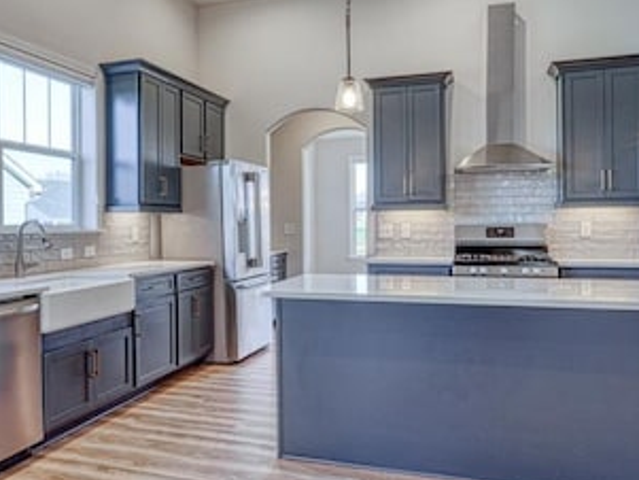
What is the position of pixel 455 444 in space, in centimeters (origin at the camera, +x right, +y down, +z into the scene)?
(63, 98, 310)

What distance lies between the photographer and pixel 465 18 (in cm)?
584

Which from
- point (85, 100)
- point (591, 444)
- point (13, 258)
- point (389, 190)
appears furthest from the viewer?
point (389, 190)

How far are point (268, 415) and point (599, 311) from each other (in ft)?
6.83

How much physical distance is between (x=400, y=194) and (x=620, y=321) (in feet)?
9.75

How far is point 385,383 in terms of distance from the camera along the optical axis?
3173mm

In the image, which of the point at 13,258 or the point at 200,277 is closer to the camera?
the point at 13,258

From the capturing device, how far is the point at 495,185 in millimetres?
5805

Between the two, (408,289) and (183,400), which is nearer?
(408,289)

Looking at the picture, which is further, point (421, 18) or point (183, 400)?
point (421, 18)

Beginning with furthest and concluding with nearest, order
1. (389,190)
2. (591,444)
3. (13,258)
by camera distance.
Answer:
(389,190)
(13,258)
(591,444)

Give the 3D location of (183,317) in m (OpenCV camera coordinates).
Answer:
(-1.11, 0.62, 4.91)

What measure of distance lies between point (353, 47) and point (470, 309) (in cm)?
374

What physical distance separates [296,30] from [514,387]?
4.41m

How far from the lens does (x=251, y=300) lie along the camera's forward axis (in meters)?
5.73

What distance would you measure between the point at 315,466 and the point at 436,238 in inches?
124

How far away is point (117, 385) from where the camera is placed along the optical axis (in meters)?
3.97

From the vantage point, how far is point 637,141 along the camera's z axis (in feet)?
17.4

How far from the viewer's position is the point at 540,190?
5.73 metres

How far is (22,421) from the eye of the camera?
120 inches

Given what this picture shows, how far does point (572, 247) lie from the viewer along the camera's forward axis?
18.7ft

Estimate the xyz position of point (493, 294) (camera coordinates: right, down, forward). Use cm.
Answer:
(78, 24, 295)

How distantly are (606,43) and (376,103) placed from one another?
1961 millimetres
